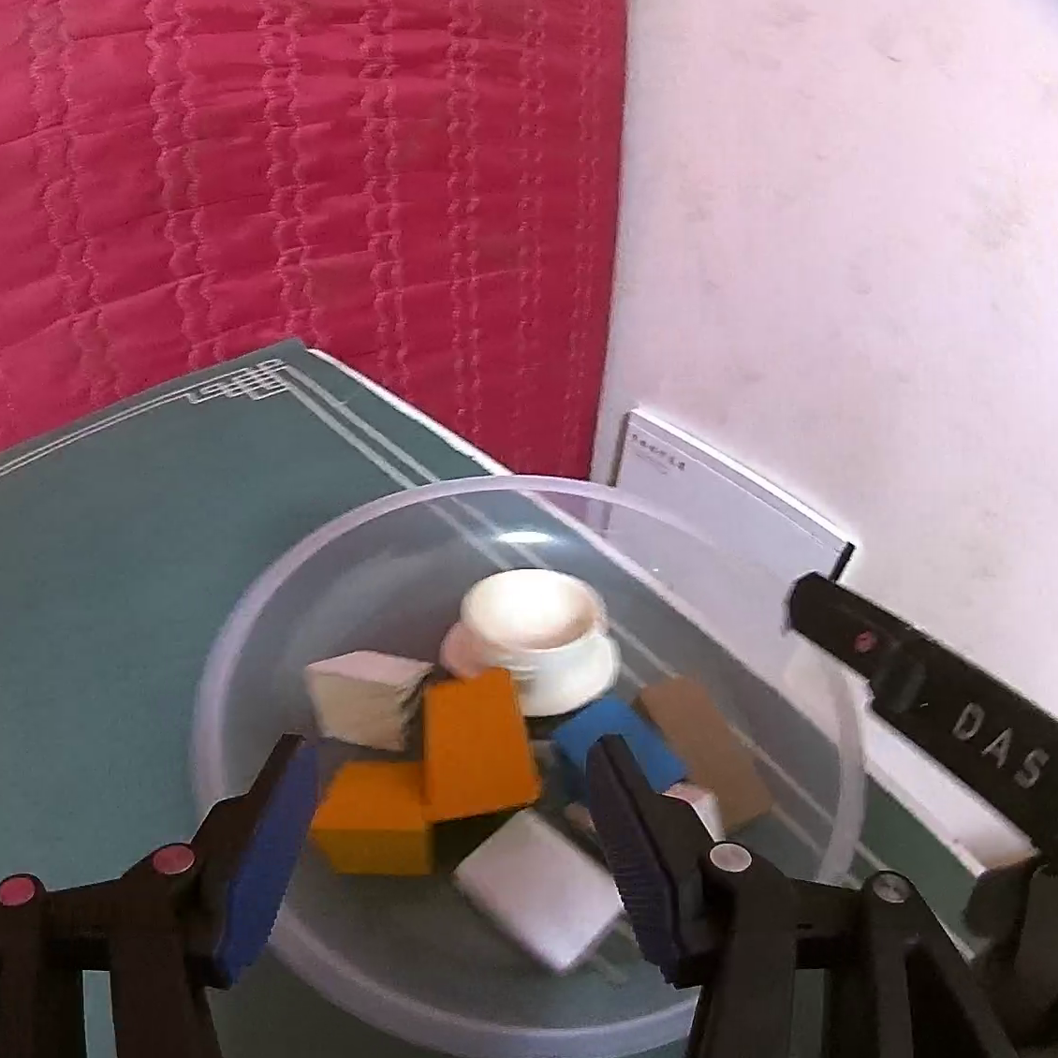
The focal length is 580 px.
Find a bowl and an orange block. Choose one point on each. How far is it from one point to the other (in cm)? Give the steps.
Bowl: pixel (407, 957), depth ≈ 14.4 cm
Orange block: pixel (480, 766), depth ≈ 15.6 cm
Gap in the image plane ≈ 6.2 cm
Depth gap = 15.6 - 14.4 = 1.2 cm
Distance = √(gap in the image plane² + depth gap²) = √(6.2² + 1.2²) = 6.3 cm
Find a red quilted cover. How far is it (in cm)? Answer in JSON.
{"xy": [397, 157], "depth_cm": 44.7}
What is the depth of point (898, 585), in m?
0.588
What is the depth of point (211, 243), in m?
0.403
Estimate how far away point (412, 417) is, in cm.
36.8
